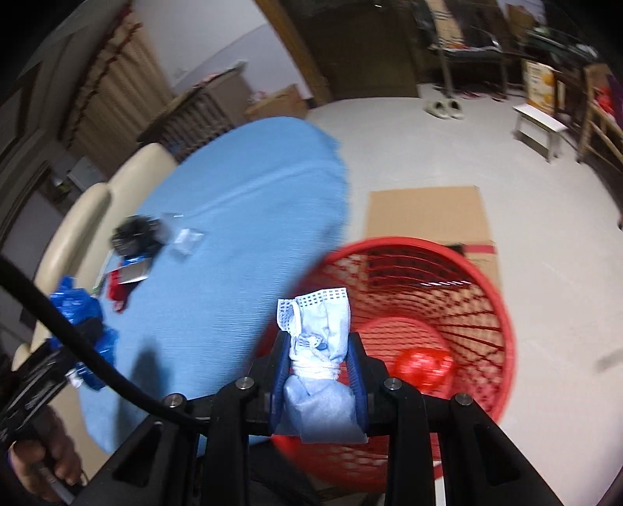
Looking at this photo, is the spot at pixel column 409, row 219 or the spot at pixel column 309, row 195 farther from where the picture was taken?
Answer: the spot at pixel column 409, row 219
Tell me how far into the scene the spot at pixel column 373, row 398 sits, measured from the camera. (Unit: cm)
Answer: roughly 7.2 cm
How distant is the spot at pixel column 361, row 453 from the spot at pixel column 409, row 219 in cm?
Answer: roughly 36.2 cm
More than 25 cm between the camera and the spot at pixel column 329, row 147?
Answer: yes
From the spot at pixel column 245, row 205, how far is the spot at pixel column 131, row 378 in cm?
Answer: roughly 29.6 cm
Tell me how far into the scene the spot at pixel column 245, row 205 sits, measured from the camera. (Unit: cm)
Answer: roughly 30.5 cm
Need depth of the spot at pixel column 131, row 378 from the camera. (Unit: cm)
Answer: roughly 23.7 cm
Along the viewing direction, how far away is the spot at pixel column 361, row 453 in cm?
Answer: roughly 17.4 cm
